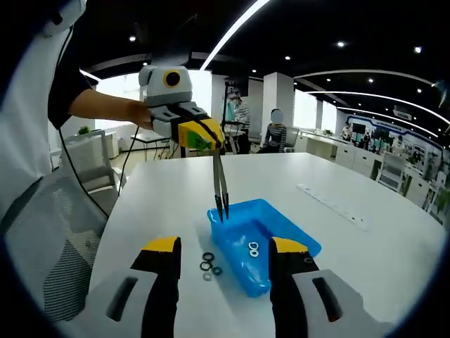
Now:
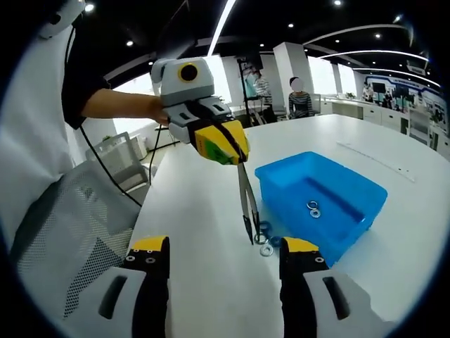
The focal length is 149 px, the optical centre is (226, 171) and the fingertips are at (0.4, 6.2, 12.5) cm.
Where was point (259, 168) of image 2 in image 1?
[211, 210]
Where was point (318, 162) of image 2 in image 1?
[267, 210]
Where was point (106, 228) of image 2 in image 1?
[72, 230]
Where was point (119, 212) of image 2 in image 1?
[84, 215]
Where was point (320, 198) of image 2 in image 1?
[261, 241]
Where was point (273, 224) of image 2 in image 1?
[216, 257]
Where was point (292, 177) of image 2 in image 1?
[241, 219]
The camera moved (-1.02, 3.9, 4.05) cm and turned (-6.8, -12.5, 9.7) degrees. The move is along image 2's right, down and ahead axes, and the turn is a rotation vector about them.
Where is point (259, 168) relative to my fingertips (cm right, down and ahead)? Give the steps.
In image 1: (211, 210)
Lens distortion: small
Without the rotation = (211, 210) rotated by (6.8, 12.5, -9.7) degrees = (249, 191)
Shift in y = 191 - 168 = 23 px
Pixels from centre = 191 - 171 = 20 px
Depth = (focal length * move down - pixels from centre * move ahead) / shift = (149 * 3.9 - 20 * 4.05) / 23 = (581.1 - 81) / 23 = 500.1 / 23 = 21.7 cm
Right of the camera: about 5.0 cm
Down from the camera: about -0.5 cm
From the fingertips = (right, down, depth) - fingertips = (5.0, -0.5, 21.7) - (0.4, 6.2, 12.5) = (4.6, -6.7, 9.2) cm
Between the fingers? no
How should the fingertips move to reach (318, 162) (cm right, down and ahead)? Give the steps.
In image 1: (267, 210)
Lens distortion: too large to triangulate
Depth by eye: about 22.1 cm
Right of the camera: about 16.1 cm
Down from the camera: about -1.7 cm
From the fingertips = (right, down, depth) - fingertips = (16.1, -1.7, 22.1) - (0.4, 6.2, 12.5) = (15.7, -7.9, 9.6) cm
Between the fingers? no
